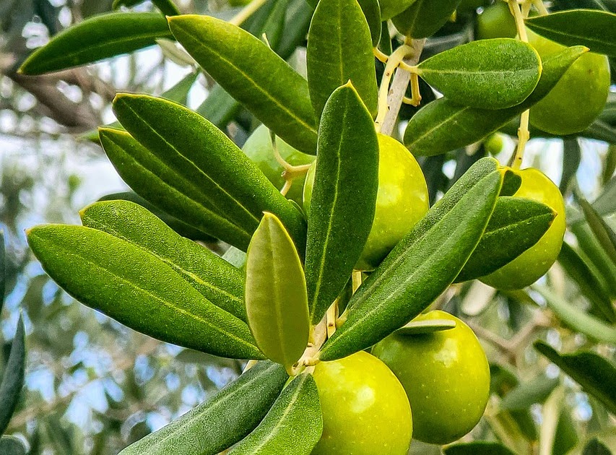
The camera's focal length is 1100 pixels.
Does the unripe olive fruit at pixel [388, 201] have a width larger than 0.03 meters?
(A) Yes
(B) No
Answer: (B)
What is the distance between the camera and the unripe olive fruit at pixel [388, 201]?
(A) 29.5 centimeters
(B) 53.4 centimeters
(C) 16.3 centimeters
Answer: (C)
